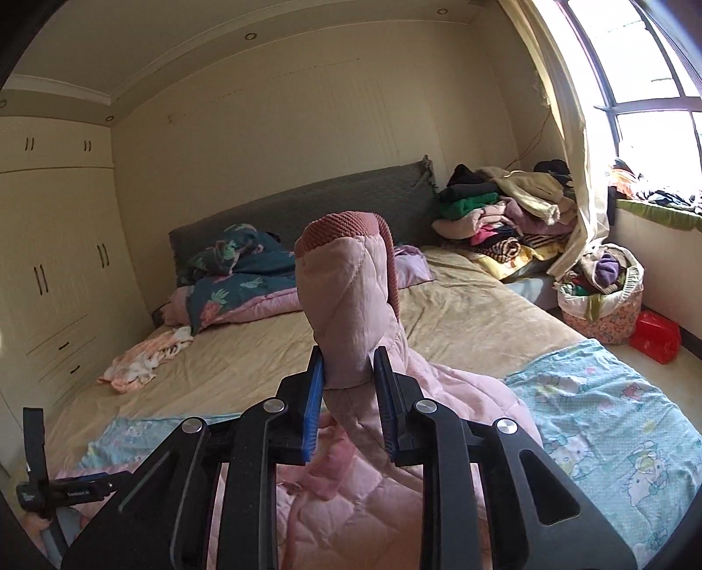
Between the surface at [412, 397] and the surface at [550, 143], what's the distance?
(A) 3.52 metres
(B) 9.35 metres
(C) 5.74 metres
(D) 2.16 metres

(D) 2.16 metres

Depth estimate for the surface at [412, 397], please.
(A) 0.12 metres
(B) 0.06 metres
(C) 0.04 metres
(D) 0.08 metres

(D) 0.08 metres

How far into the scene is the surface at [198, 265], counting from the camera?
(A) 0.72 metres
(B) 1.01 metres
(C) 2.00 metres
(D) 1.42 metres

(D) 1.42 metres

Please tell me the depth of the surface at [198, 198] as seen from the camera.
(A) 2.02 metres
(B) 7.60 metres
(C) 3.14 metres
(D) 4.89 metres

(A) 2.02 metres

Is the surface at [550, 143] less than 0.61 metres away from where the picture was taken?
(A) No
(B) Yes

(A) No

